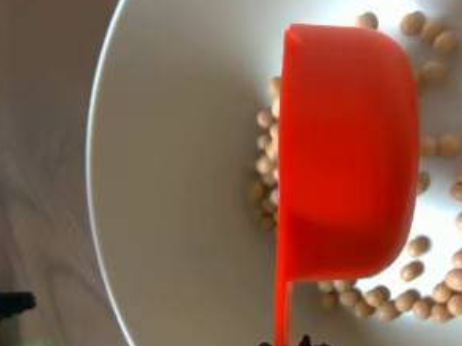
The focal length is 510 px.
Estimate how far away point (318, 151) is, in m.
0.096
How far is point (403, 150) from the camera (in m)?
0.099
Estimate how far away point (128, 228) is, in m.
0.181
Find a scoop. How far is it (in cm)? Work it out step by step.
Location: (348, 92)
Edges: (278, 204), (412, 208)
Span in pixels = sqrt((412 - 278)^2 + (208 - 204)^2) = 134 px
Physical span ≈ 2.7 cm
Depth = focal length * physical span / span in pixels = 510 * 2.7 / 134 = 10.3 cm
